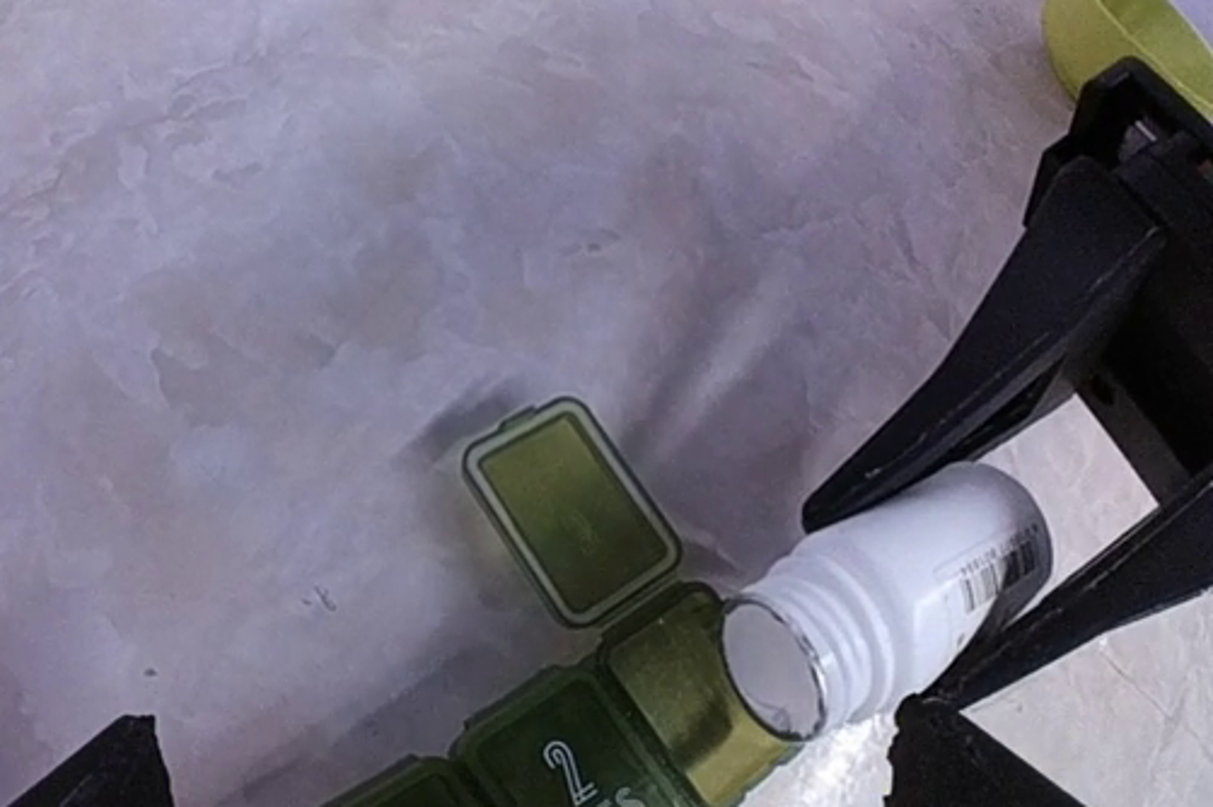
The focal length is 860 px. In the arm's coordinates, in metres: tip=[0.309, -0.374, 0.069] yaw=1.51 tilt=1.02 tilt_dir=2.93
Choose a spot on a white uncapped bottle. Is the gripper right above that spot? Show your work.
White uncapped bottle: pixel (900, 600)
Going straight down, the gripper lands at: (476, 779)
Error right in the picture ≈ 0.055 m
Error up in the picture ≈ 0.020 m
Picture right, in the arm's axes = (cos(yaw), sin(yaw)) = (cos(1.51), sin(1.51)) = (0.061, 0.998)
Picture up, in the arm's axes = (-sin(yaw), cos(yaw)) = (-0.998, 0.061)
Move = error right × picture right + error up × picture up = 0.055 × (0.061, 0.998) + 0.020 × (-0.998, 0.061) = (-0.017, 0.056) m
Goal = tip + move = (0.309, -0.374) + (-0.017, 0.056) = (0.292, -0.318) m
Distance to move = √((-0.017)² + 0.056²) = 0.059 m
Lined up (within 0.02 m)? 0.059 ≥ 0.02, so no
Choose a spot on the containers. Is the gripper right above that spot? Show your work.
Containers: pixel (566, 793)
Going straight down, the gripper lands at: (476, 779)
Error right in the picture ≈ 0.014 m
Error up in the picture ≈ -0.002 m
Picture right, in the arm's axes = (cos(yaw), sin(yaw)) = (cos(1.51), sin(1.51)) = (0.061, 0.998)
Picture up, in the arm's axes = (-sin(yaw), cos(yaw)) = (-0.998, 0.061)
Move = error right × picture right + error up × picture up = 0.014 × (0.061, 0.998) + (-0.002) × (-0.998, 0.061) = (0.003, 0.014) m
Goal = tip + move = (0.309, -0.374) + (0.003, 0.014) = (0.312, -0.360) m
Distance to move = √(0.003² + 0.014²) = 0.014 m
Lined up (within 0.02 m)? 0.014 < 0.02, so yes
